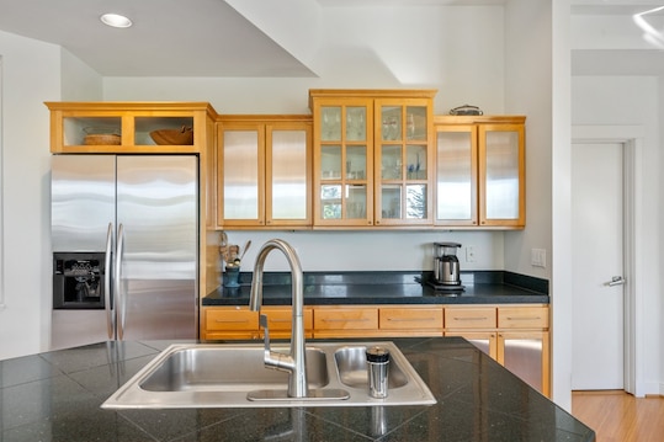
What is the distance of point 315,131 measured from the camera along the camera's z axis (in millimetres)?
2778

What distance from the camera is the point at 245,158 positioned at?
2825mm

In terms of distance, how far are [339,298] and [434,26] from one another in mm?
2347

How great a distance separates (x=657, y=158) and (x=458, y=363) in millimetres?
3186

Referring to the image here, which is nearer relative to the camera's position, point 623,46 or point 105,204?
point 105,204

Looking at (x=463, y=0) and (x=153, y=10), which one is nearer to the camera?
(x=153, y=10)

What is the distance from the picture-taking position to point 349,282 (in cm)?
313

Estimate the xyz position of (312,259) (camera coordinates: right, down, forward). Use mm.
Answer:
(-165, 309, 3138)

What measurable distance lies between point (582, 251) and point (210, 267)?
301 cm

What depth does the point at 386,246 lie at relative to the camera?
3166 mm

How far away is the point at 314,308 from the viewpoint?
8.24 ft

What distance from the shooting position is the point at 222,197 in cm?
281

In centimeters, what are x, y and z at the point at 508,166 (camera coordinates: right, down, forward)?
(128, -39, 289)

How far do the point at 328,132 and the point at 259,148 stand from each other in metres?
0.52

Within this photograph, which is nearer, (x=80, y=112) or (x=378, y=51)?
(x=80, y=112)

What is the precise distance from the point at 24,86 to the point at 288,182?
1.88 m

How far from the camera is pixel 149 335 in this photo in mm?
2405

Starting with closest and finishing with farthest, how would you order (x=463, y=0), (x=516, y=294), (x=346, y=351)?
(x=346, y=351) < (x=516, y=294) < (x=463, y=0)

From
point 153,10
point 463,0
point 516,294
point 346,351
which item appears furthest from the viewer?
point 463,0

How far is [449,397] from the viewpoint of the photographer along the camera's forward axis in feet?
3.48

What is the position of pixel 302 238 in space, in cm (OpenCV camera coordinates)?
(-24, 14, 314)

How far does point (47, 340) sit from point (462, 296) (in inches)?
111

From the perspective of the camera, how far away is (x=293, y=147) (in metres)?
2.85
